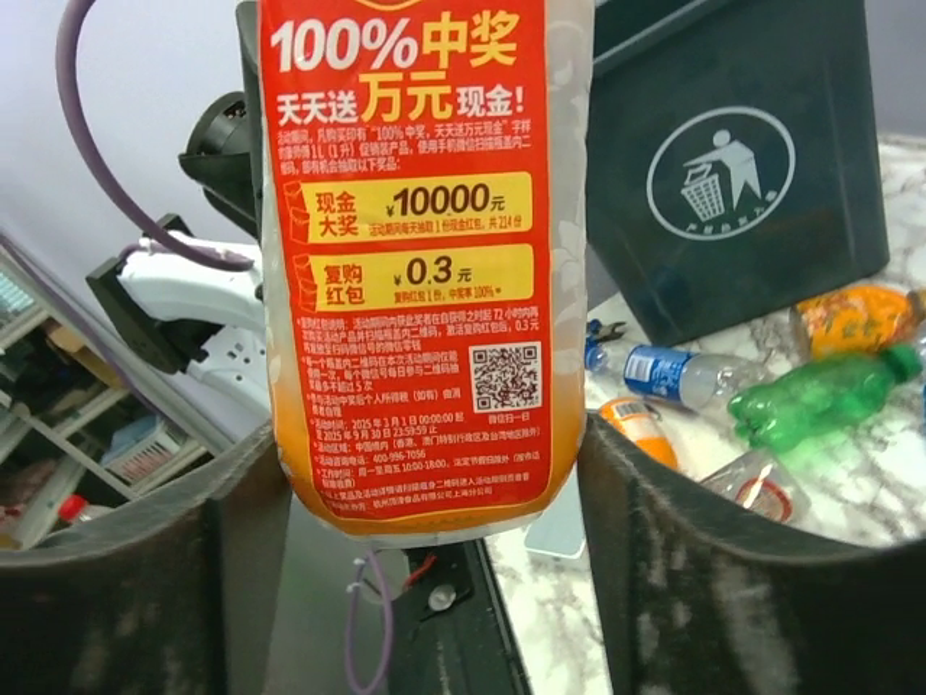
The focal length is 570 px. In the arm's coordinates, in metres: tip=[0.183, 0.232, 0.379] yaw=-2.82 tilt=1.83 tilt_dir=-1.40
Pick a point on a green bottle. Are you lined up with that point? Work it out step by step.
Green bottle: pixel (831, 394)
Spot straight below the gripper: below the image
Offset right in the image ~ 0.169 m
Offset up in the image ~ 0.257 m
Image right, in the arm's axes = (cos(yaw), sin(yaw)) = (cos(-2.82), sin(-2.82)) = (-0.949, -0.316)
Image up, in the arm's axes = (-sin(yaw), cos(yaw)) = (0.316, -0.949)
Move = offset right * image right + offset up * image up = 0.169 * (-0.949, -0.316) + 0.257 * (0.316, -0.949) = (-0.079, -0.297) m
Goal = tip + move = (0.183, 0.232) + (-0.079, -0.297) = (0.104, -0.065) m
Length of the move = sqrt((-0.079)**2 + (-0.297)**2) = 0.307 m
Lined up (within 0.02 m)? 0.307 >= 0.02, so no
